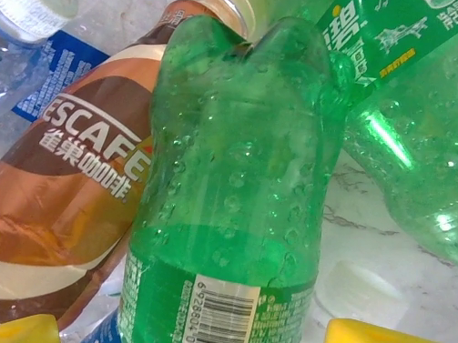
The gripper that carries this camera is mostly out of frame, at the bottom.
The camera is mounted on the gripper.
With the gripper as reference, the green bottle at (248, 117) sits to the right.
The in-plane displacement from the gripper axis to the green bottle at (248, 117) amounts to 1 centimeter right and 5 centimeters up.
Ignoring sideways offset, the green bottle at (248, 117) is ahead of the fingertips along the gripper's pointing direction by 2 centimeters.
